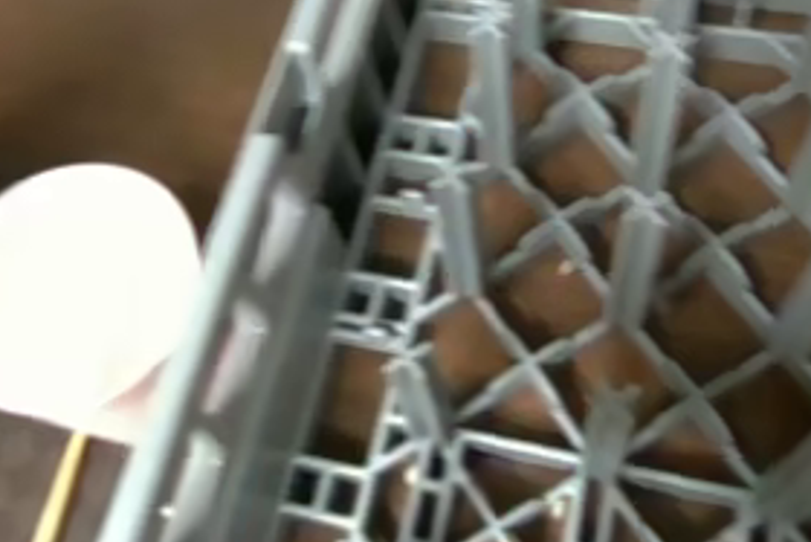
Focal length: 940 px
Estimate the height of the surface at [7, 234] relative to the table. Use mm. 84
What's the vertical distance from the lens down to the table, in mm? 313
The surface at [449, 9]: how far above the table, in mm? 15
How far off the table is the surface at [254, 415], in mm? 54
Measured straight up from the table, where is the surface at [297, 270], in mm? 54
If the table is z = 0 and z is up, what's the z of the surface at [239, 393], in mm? 59
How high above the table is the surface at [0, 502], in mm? 0
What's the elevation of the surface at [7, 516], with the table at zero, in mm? 0
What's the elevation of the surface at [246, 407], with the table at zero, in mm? 57
